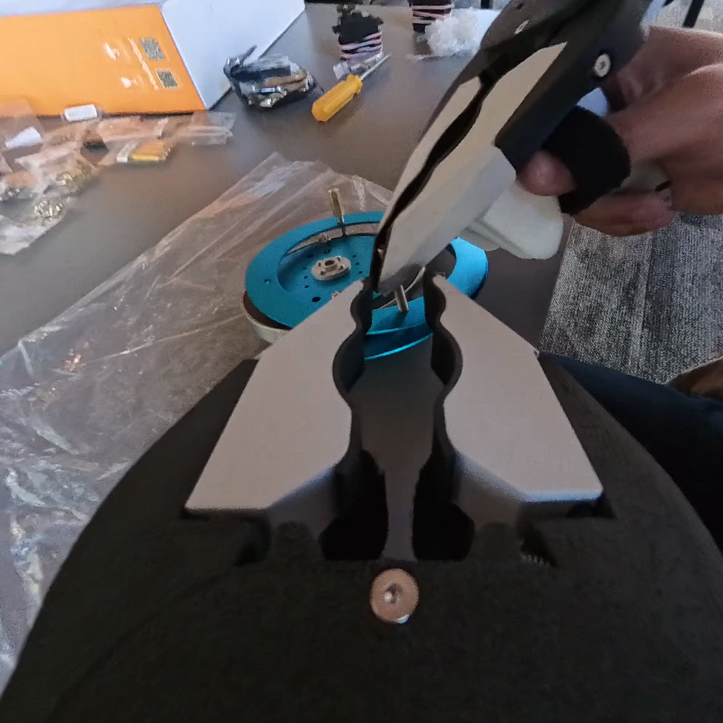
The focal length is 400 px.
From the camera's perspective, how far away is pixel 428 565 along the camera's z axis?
55 mm

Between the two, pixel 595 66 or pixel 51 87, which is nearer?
pixel 595 66

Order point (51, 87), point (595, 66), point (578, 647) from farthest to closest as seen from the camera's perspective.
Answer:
point (51, 87), point (595, 66), point (578, 647)

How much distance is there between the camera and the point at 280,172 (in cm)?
31.2

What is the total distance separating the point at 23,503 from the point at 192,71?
36.9 centimetres

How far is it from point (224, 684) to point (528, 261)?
0.755ft

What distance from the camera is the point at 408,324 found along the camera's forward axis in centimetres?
16.7

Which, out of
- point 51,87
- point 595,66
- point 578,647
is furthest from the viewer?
point 51,87

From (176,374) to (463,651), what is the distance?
20.6 cm

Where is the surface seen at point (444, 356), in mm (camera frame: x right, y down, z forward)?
(23, -2, 105)

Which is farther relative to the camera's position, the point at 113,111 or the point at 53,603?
the point at 113,111

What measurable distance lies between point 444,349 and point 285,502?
5.4 cm

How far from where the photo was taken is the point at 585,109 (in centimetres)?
11.8

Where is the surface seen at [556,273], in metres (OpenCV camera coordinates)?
(0.115, -0.051, 0.216)

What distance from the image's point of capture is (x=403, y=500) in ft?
0.556

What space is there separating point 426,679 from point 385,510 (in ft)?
0.409

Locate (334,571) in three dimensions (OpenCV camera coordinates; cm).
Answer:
(-0.3, 2.7, 5.6)

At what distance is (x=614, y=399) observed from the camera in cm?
33.9

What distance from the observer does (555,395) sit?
3.23 inches

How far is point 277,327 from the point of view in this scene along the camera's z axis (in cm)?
18.1

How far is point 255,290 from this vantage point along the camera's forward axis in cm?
19.6

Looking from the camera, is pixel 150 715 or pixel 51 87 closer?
pixel 150 715

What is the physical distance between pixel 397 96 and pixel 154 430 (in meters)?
0.353
